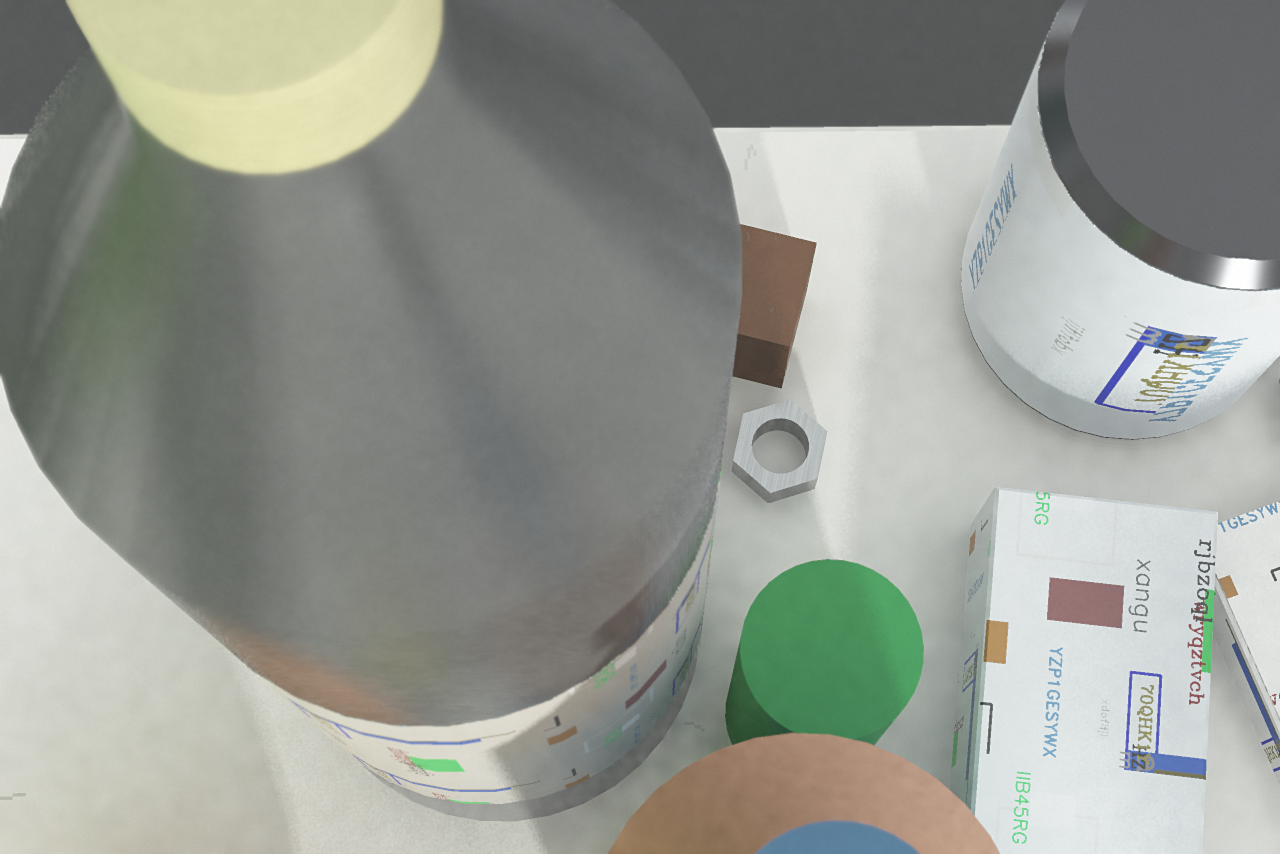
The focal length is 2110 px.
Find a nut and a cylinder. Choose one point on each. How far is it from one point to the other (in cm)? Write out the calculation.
Nut: pixel (791, 424), depth ≈ 47.4 cm
Cylinder: pixel (825, 655), depth ≈ 38.2 cm
Difference across the image ≈ 4.2 cm
Depth difference = 47.4 − 38.2 = 9.2 cm
Total distance = √(difference across the image² + depth difference²) = √(4.2² + 9.2²) = 10.1 cm
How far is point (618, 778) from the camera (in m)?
0.452
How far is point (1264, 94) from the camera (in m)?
0.384
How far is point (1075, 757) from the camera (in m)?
0.424
